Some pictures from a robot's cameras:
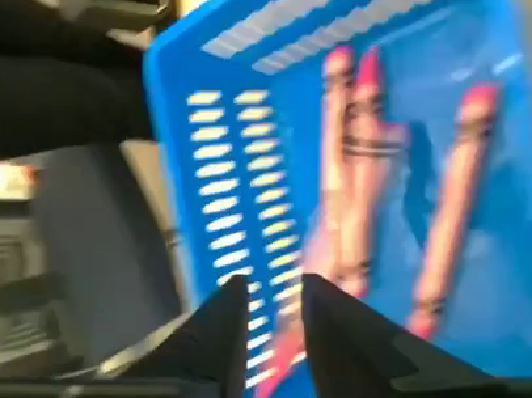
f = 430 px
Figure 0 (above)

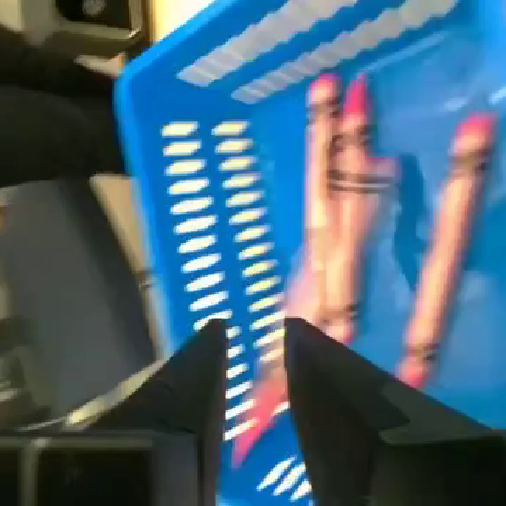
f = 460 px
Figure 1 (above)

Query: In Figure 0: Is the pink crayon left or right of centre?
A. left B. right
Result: B
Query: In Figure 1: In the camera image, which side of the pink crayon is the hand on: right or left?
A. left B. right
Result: A
